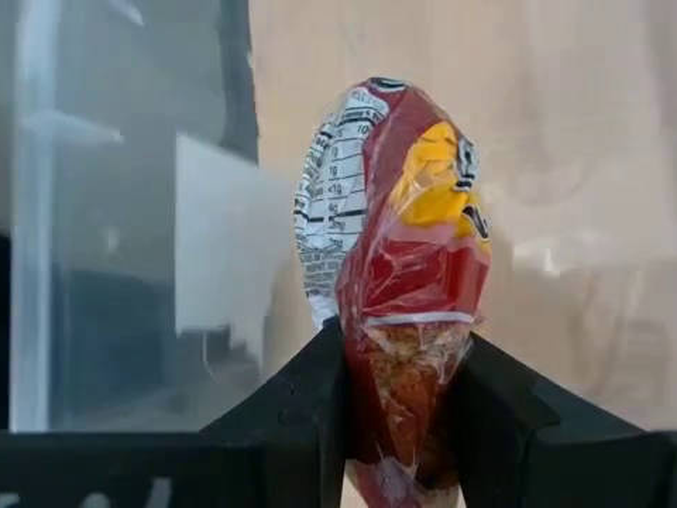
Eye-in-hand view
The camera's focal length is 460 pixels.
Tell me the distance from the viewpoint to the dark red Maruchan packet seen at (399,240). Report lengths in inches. The camera is 3 inches from the dark red Maruchan packet seen at (399,240).
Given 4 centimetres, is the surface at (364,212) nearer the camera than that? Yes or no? no
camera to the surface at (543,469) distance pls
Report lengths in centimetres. Maybe 6 centimetres.
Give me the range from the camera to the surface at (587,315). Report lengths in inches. It's about 7 inches away.
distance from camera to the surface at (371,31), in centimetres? Roughly 24 centimetres from the viewpoint.
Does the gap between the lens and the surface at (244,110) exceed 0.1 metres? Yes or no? yes
